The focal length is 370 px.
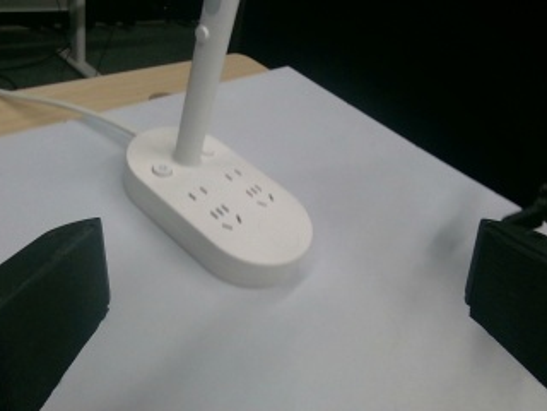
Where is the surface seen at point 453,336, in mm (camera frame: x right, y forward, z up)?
(151, 318, -110)

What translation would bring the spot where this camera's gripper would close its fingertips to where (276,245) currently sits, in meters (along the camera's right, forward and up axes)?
(-0.002, 0.166, -0.023)

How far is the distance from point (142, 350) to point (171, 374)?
0.076ft

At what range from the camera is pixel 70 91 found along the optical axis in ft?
1.396

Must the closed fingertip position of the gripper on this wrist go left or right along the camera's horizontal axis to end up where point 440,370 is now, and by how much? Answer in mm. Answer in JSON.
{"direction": "right", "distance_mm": 123}

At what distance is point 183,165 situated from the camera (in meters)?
0.309

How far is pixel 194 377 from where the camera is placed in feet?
0.728

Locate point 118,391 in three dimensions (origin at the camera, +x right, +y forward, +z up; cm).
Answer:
(-8.7, 20.2, -10.4)

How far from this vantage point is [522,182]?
0.870 metres

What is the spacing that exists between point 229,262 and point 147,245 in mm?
67

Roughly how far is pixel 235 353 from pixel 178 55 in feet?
6.845

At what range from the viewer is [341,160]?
1.529 feet

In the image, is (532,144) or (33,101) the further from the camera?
(532,144)

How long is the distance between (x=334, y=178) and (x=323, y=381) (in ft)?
0.772

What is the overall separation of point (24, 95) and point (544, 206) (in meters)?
0.506

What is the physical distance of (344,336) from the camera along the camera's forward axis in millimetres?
281

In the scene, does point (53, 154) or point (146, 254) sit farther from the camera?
point (53, 154)

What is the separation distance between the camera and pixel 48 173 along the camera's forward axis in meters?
0.296

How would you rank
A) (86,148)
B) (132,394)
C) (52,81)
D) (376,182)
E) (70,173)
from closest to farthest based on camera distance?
(132,394), (70,173), (86,148), (376,182), (52,81)

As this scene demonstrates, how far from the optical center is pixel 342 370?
26.0 cm

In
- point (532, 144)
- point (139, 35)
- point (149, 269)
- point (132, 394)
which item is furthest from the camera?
point (139, 35)

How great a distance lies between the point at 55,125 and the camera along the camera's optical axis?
0.341 meters

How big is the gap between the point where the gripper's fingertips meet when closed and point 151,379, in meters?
0.156

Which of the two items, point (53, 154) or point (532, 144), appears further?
point (532, 144)

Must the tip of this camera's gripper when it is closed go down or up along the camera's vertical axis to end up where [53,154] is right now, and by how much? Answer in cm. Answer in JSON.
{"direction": "up", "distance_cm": 5.2}

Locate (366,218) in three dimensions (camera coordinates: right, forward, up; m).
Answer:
(0.097, 0.396, -0.013)

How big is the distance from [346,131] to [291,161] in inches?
5.53
